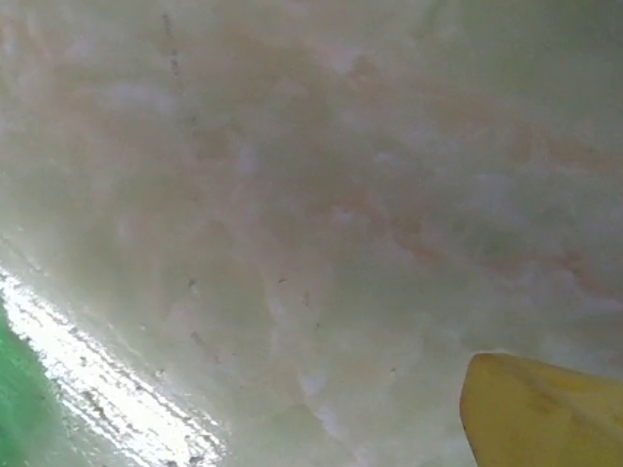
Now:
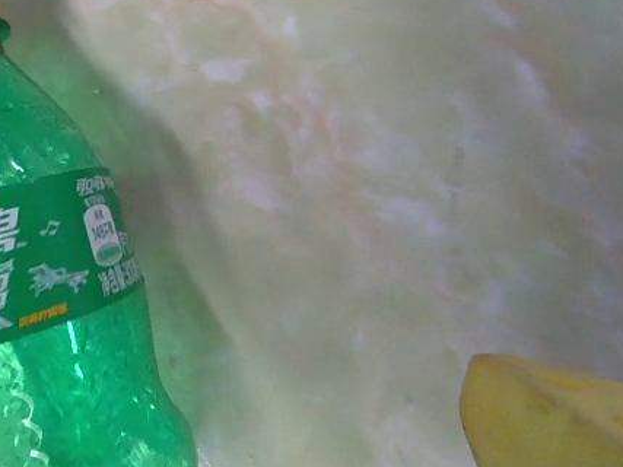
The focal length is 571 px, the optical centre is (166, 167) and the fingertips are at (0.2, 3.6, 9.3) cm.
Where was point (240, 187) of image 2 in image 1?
out of view
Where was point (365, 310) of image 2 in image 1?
[121, 205]
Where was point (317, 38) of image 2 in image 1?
out of view
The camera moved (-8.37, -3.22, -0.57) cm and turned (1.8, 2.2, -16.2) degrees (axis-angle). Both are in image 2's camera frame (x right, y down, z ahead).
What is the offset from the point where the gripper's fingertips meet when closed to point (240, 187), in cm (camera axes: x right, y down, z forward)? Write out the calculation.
Match in image 1: out of view, so can't triangulate
Estimated depth ~ 17.4 cm
Right of the camera = (x - centre x) * depth / focal length = (240 - 166) * 17.4 / 571 = 2.3 cm
Down from the camera = (y - centre y) * depth / focal length = (187 - 167) * 17.4 / 571 = 0.6 cm
Offset = (right, down, depth) - fingertips = (2.3, 0.6, 17.4) - (0.2, 3.6, 9.3) = (2.1, -3.0, 8.1) cm
Would closing now pinch that exact spot? no
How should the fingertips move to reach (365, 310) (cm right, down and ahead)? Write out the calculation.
Match in image 1: (121, 205)
Lens distortion: small
Without the rotation = (121, 205) rotated by (-1.8, -2.2, 16.2) degrees = (88, 206)
Parallax in x = 88 - 365 = -277 px
Pixels from centre = 88 - 166 = -78 px
Depth = (focal length * move right - pixels from centre * move ahead) / parallax = (571 * (-8.37) - (-78) * (-0.57)) / (-277) = (-4779.27 - 44.46) / (-277) = -4823.73 / (-277) = 17.4 cm
Right of the camera = (x - centre x) * depth / focal length = (365 - 166) * 17.4 / 571 = 6.1 cm
Down from the camera = (y - centre y) * depth / focal length = (310 - 167) * 17.4 / 571 = 4.4 cm
Offset = (right, down, depth) - fingertips = (6.1, 4.4, 17.4) - (0.2, 3.6, 9.3) = (5.9, 0.8, 8.1) cm
Would closing now pinch that exact spot? no
